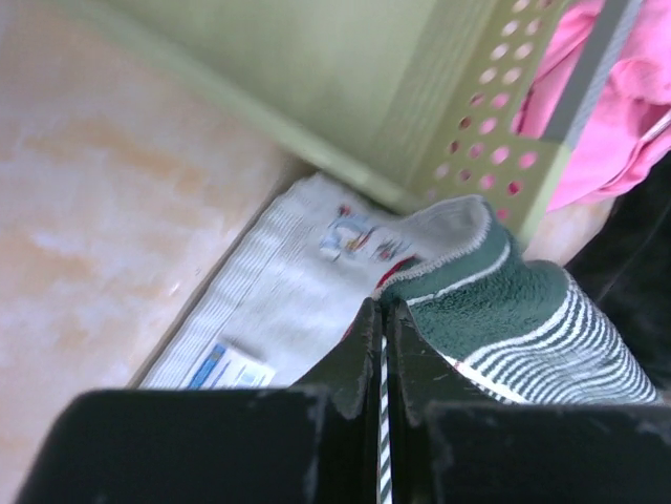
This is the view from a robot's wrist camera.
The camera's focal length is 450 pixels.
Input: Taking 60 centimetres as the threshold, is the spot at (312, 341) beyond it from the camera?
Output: No.
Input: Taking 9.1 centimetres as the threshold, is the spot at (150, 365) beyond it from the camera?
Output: Yes.
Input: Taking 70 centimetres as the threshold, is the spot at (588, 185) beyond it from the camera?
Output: No.
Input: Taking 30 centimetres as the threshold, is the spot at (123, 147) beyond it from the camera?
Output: No.
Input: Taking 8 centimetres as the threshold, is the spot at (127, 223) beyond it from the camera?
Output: Yes.
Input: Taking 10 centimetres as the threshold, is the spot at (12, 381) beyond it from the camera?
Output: Yes.
